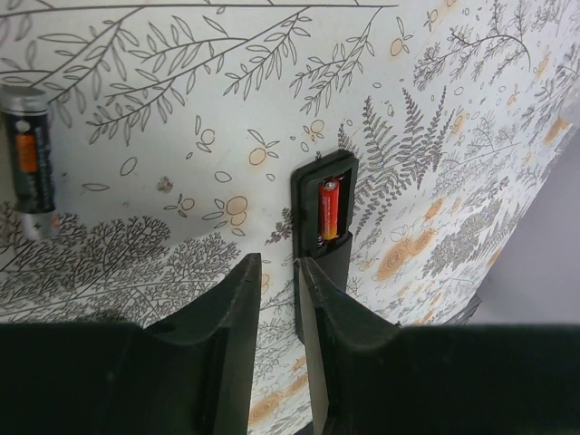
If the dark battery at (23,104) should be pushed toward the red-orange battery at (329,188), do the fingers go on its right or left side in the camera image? left
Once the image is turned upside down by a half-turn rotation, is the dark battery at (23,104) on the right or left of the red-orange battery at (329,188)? right
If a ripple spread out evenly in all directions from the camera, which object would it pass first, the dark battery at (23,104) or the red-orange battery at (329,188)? the dark battery
